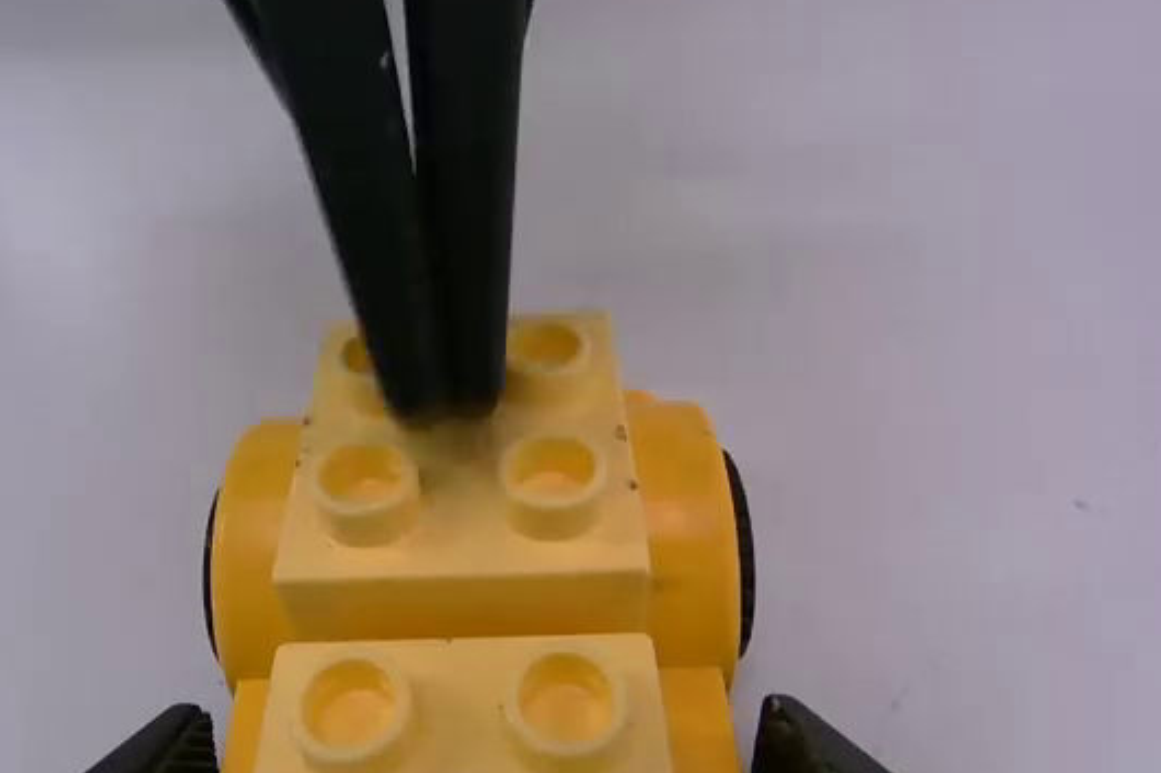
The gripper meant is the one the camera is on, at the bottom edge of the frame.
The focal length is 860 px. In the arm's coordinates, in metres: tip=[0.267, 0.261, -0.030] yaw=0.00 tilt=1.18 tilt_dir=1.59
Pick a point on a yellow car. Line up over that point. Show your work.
Yellow car: at (461, 581)
Spot straight below the gripper: (480, 749)
Gap right in the image ≈ 0.000 m
Gap up in the image ≈ 0.000 m
Image right, in the arm's axes = (cos(yaw), sin(yaw)) = (cos(0.00), sin(0.00)) = (1.000, 0.000)
Image up, in the arm's axes = (-sin(yaw), cos(yaw)) = (0.000, 1.000)
Move = gap right × image right + gap up × image up = 0.000 × (1.000, 0.000) + 0.000 × (0.000, 1.000) = (0.000, 0.000) m
Goal = tip + move = (0.267, 0.261) + (0.000, 0.000) = (0.267, 0.261) m
Length of the move = √(0.000² + 0.000²) = 0.000 m
Lined up to begin with (within 0.02 m)? 0.000 < 0.02, so yes
